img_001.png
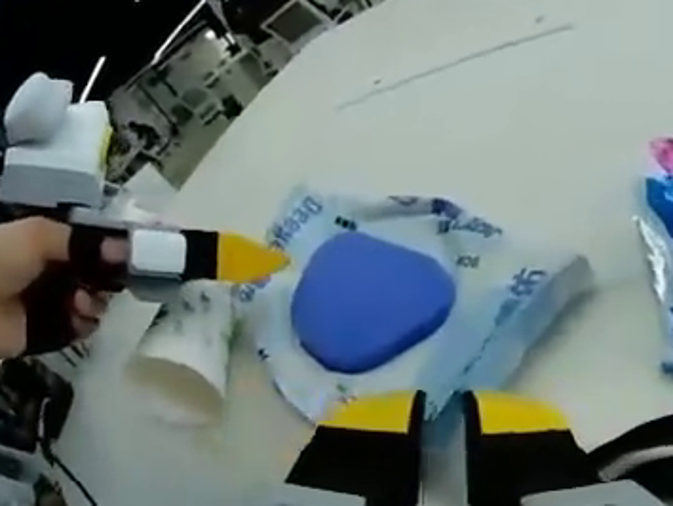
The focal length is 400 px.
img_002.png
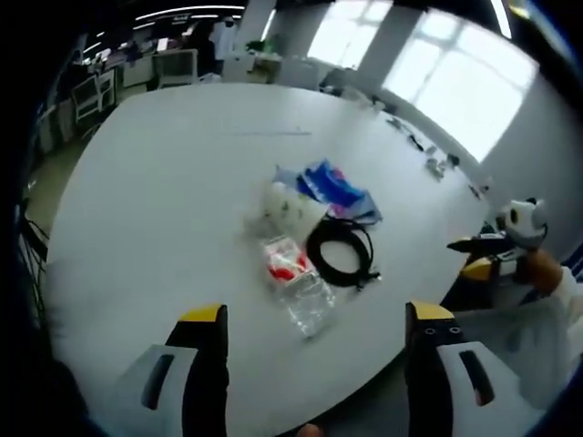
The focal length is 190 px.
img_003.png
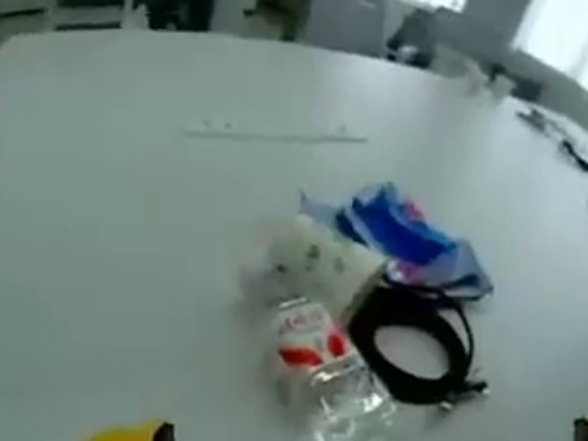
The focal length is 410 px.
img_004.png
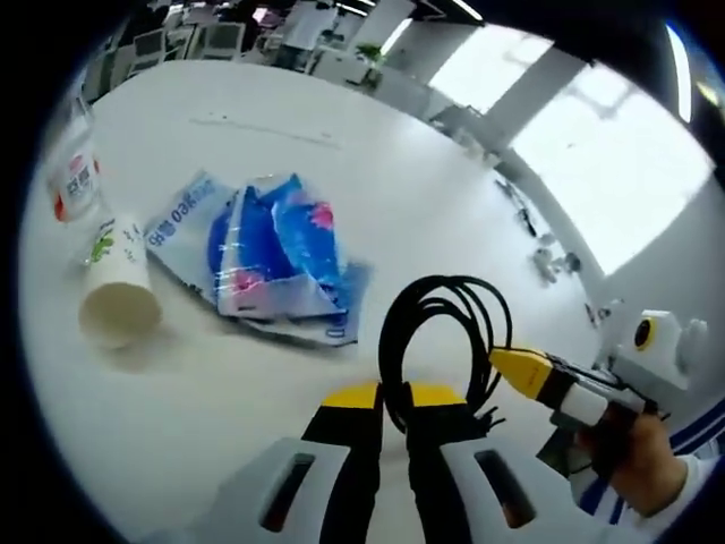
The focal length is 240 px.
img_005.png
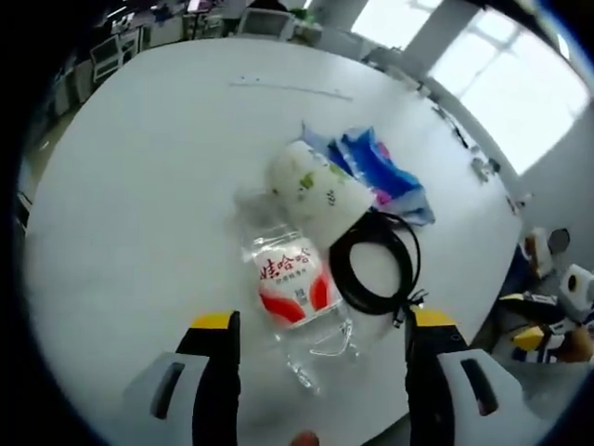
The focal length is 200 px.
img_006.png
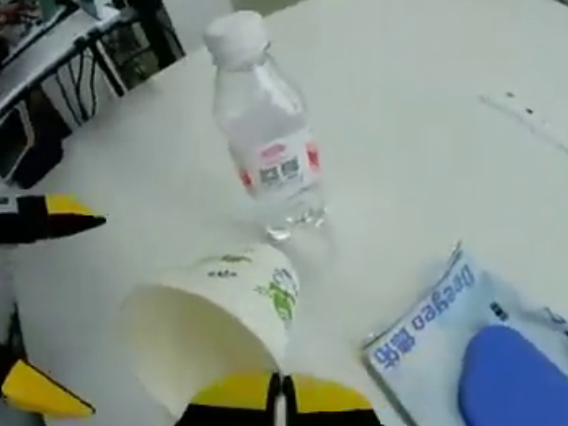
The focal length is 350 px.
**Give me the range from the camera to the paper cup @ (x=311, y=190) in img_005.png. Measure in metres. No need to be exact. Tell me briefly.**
0.14 metres from the camera.

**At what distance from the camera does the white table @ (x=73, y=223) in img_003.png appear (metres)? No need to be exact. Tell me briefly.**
The camera is 0.36 metres from the white table @ (x=73, y=223) in img_003.png.

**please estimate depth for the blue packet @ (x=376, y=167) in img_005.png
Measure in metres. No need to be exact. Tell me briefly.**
It's 0.24 metres away.

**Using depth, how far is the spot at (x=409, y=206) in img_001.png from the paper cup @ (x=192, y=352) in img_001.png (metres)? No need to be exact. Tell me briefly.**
The distance is about 0.16 metres.

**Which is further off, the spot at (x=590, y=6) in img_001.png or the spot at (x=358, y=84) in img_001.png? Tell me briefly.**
The spot at (x=358, y=84) in img_001.png, I'd say.

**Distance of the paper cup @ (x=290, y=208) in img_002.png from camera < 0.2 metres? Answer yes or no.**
no

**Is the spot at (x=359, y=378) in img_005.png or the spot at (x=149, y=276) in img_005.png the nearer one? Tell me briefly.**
Pretty sure it's the spot at (x=149, y=276) in img_005.png.

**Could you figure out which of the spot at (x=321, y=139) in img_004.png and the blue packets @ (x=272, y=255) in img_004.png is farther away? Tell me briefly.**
The spot at (x=321, y=139) in img_004.png is farther.

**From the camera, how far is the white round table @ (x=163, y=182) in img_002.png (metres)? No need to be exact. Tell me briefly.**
Close to 0.27 metres.

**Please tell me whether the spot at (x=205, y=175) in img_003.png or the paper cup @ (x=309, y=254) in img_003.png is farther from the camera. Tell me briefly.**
My answer is the spot at (x=205, y=175) in img_003.png.

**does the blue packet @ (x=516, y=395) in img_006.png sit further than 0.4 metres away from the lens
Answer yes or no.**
no

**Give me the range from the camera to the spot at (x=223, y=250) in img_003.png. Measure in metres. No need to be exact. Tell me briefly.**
Close to 0.38 metres.

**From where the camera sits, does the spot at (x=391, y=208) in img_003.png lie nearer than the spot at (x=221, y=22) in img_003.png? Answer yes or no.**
yes

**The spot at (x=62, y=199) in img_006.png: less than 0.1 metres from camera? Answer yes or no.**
no

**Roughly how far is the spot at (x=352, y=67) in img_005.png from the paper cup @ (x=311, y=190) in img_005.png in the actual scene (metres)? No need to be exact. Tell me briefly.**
0.85 metres

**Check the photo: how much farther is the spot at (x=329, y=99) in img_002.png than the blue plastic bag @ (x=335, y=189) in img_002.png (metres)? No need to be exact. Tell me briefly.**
Roughly 0.61 metres farther from the camera.

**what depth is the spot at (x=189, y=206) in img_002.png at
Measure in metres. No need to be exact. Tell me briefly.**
Its depth is about 0.27 metres.

